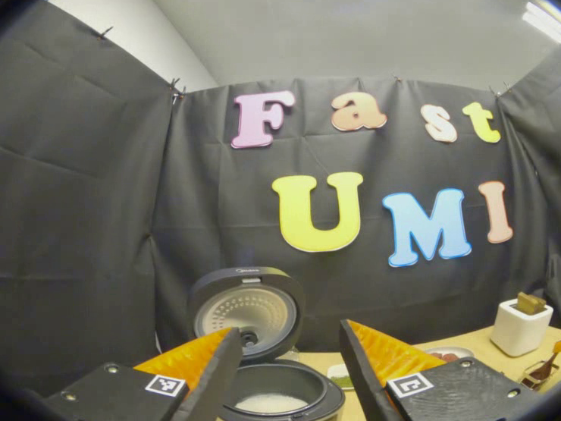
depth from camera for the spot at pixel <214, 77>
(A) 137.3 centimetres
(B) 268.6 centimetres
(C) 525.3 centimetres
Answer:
B
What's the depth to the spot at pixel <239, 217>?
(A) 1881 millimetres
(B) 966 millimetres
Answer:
B
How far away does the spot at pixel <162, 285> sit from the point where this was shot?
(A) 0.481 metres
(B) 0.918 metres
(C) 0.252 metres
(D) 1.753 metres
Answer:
B
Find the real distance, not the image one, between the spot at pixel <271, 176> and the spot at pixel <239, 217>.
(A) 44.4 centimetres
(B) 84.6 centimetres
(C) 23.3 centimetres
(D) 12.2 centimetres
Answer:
C
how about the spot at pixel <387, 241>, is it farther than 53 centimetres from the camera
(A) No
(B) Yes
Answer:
B
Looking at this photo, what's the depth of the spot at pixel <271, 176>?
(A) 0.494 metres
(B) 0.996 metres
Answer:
B
